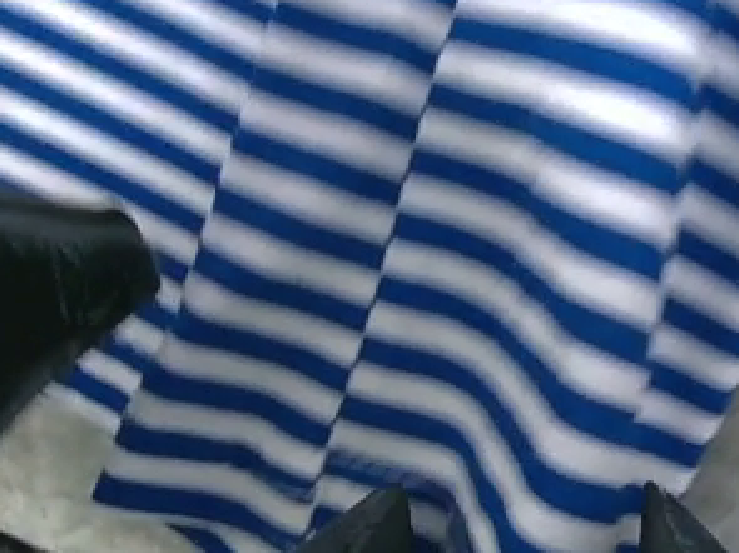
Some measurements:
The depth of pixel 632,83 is 124 mm.
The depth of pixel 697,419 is 143 mm.
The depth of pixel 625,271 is 125 mm.
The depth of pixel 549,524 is 131 mm.
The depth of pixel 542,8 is 132 mm.
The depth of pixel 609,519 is 130 mm.
